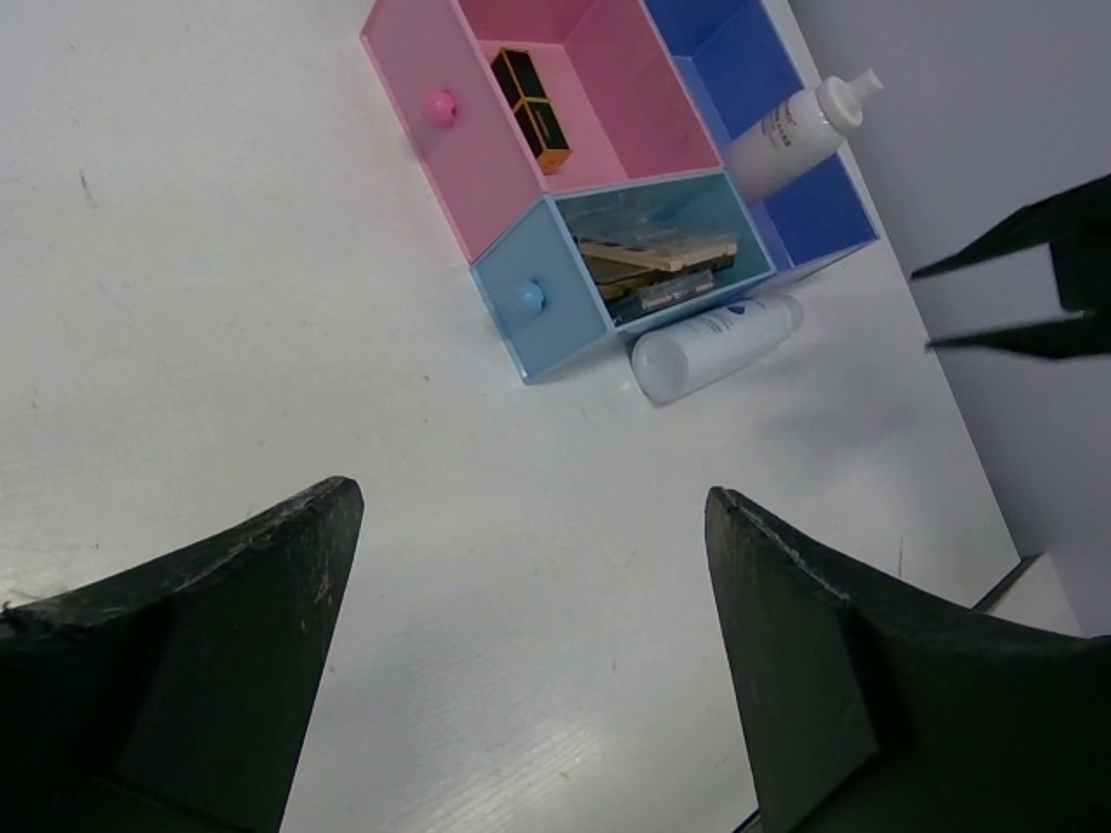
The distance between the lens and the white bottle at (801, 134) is 41.4 centimetres.
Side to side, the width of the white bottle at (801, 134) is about 4.3 centimetres.
